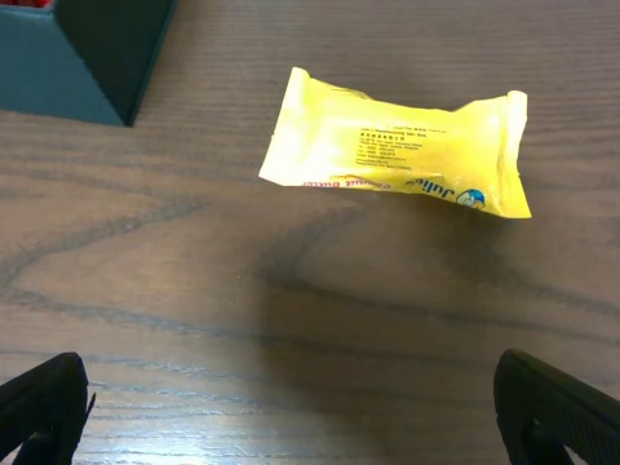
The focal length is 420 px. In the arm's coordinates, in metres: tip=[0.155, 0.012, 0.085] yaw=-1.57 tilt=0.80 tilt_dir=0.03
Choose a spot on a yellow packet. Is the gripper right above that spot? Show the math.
Yellow packet: pixel (355, 142)
Where the gripper would land: (290, 388)
Offset right in the image ≈ 0.031 m
Offset up in the image ≈ 0.111 m
Image right, in the arm's axes = (cos(yaw), sin(yaw)) = (cos(-1.57), sin(-1.57)) = (0.001, -1.000)
Image up, in the arm's axes = (-sin(yaw), cos(yaw)) = (1.000, 0.001)
Move = offset right × image right + offset up × image up = 0.031 × (0.001, -1.000) + 0.111 × (1.000, 0.001) = (0.111, -0.031) m
New position = tip + move = (0.155, 0.012) + (0.111, -0.031) = (0.266, -0.019) m
Length of the move = √(0.111² + (-0.031)²) = 0.115 m
Lined up (within 0.02 m)? 0.115 ≥ 0.02, so no
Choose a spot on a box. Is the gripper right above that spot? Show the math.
Box: pixel (57, 60)
Where the gripper would land: (290, 388)
Offset right in the image ≈ -0.103 m
Offset up in the image ≈ 0.134 m
Image right, in the arm's axes = (cos(yaw), sin(yaw)) = (cos(-1.57), sin(-1.57)) = (0.001, -1.000)
Image up, in the arm's axes = (-sin(yaw), cos(yaw)) = (1.000, 0.001)
Move = offset right × image right + offset up × image up = -0.103 × (0.001, -1.000) + 0.134 × (1.000, 0.001) = (0.134, 0.103) m
New position = tip + move = (0.155, 0.012) + (0.134, 0.103) = (0.289, 0.115) m
Length of the move = √(0.134² + 0.103²) = 0.169 m
Lined up (within 0.02 m)? 0.169 ≥ 0.02, so no
